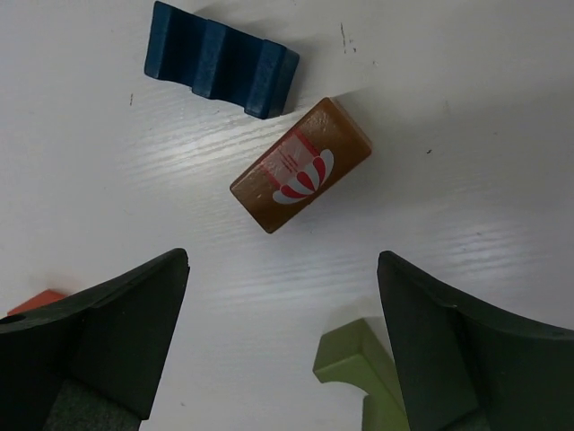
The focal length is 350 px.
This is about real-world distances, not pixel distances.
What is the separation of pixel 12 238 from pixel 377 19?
266mm

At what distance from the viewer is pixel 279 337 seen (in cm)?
21.5

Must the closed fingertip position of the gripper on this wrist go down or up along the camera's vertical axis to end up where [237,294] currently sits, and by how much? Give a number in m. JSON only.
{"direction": "down", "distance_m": 0.030}

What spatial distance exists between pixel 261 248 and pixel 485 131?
0.13 metres

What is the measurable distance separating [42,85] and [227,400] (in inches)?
8.96

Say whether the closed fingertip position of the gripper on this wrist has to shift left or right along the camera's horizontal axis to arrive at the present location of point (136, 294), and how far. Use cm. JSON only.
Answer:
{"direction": "left", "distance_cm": 4.0}

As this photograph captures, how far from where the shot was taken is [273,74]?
0.14m

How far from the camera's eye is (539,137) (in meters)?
0.15

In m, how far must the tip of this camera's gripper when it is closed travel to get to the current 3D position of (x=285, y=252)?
0.05

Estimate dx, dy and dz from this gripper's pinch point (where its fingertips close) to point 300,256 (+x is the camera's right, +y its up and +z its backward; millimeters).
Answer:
(9, -5, -46)

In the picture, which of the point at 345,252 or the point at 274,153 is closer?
the point at 274,153

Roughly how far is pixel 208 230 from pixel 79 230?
9.1 cm

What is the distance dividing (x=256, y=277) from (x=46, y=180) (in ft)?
0.48

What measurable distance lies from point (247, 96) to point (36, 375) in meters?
0.13

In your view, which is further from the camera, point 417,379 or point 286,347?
point 286,347

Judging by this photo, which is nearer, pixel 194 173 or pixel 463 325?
pixel 463 325

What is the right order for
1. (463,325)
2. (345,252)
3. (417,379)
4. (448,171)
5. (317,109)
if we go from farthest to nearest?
(345,252) → (448,171) → (317,109) → (417,379) → (463,325)

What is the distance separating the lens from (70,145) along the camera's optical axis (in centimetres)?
20.6

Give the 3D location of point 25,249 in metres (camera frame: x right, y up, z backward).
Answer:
(-0.186, -0.025, -0.240)

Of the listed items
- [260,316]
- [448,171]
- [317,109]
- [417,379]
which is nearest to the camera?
[417,379]

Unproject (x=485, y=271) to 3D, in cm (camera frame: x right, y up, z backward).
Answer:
(9.6, -2.9, -17.5)

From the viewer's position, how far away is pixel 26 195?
0.23 meters

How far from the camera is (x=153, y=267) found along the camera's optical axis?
0.386 ft

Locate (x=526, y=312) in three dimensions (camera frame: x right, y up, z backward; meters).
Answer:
(0.118, -0.050, -0.177)

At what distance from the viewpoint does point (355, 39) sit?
15.7 cm

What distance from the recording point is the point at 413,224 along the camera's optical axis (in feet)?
0.58

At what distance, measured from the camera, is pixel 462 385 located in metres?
0.07
